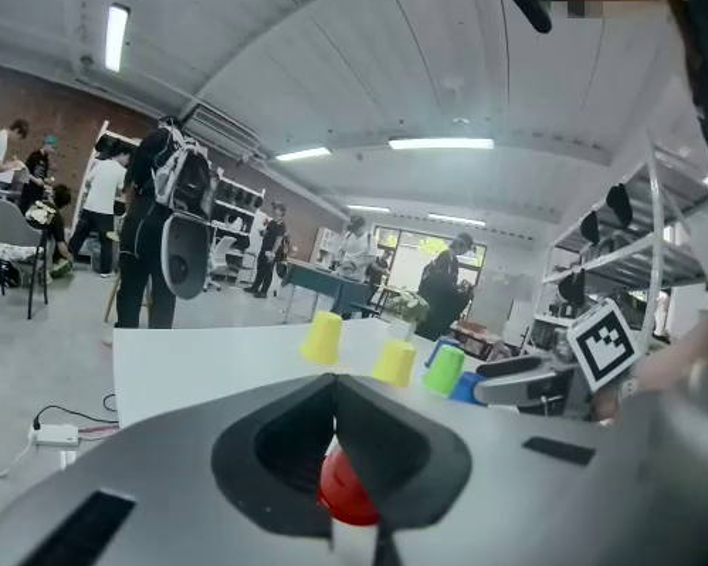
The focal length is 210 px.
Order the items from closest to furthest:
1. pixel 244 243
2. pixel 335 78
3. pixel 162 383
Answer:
pixel 162 383 < pixel 335 78 < pixel 244 243

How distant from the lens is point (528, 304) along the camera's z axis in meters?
4.32

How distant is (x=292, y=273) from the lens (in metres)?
2.60

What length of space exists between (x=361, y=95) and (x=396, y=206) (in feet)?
9.32

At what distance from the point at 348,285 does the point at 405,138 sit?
184.1 centimetres

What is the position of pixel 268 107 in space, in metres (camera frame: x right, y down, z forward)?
(-1.188, -2.572, 2.416)

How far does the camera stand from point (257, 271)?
3371 mm

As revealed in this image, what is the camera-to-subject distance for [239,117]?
106.53 inches

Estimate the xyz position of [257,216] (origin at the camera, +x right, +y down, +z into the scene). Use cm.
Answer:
(-190.6, -133.0, 388.6)

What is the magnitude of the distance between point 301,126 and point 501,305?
18.395 ft

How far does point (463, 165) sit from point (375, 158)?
4.753 feet

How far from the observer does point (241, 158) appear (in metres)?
3.40

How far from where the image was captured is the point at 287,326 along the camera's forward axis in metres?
0.48

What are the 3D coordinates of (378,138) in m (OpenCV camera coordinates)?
(0.387, -2.095, 2.755)

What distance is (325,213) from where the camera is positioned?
16.704 ft

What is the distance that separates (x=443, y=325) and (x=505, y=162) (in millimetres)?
2698

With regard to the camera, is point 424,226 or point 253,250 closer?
point 253,250

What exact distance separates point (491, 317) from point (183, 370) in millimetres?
5830

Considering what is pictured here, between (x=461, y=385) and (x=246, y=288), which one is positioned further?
(x=246, y=288)

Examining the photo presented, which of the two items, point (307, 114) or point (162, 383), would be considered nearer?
point (162, 383)

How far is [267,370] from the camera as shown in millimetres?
280

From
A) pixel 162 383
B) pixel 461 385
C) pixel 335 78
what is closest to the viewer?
pixel 162 383

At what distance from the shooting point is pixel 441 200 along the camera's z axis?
4.23 m
